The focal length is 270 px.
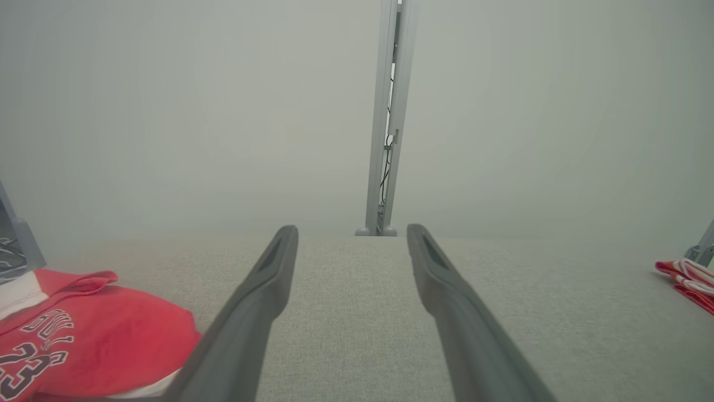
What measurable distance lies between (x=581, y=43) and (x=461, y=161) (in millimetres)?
347

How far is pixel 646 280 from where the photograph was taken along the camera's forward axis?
36.4 cm

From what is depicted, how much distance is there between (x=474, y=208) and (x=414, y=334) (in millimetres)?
545

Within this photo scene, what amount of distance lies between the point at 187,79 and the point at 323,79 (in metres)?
0.282

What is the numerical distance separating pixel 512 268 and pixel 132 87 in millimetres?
779

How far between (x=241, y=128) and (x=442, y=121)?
450 millimetres

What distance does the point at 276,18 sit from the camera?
521mm

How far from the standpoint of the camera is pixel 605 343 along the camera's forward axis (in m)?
0.250

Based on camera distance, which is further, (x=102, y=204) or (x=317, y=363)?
(x=102, y=204)

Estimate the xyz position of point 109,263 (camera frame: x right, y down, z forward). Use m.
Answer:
(-0.319, 0.064, 0.340)

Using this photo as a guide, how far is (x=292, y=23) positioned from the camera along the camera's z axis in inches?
20.67

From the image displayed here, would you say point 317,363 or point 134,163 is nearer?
point 317,363

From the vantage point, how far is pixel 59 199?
64.0 centimetres

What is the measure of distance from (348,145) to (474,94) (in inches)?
11.89

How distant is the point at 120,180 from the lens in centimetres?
63.0

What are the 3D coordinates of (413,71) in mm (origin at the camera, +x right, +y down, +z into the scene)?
(121, -304, 582)

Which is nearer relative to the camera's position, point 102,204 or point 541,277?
point 541,277

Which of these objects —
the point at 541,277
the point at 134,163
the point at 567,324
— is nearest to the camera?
the point at 567,324

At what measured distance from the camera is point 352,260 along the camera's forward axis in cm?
36.4

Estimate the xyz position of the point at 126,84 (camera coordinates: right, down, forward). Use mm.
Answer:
(-480, -270, 547)

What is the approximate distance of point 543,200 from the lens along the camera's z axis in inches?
27.99

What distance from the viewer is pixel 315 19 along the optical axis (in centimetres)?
52.5

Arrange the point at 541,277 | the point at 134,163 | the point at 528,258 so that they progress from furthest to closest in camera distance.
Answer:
1. the point at 134,163
2. the point at 528,258
3. the point at 541,277
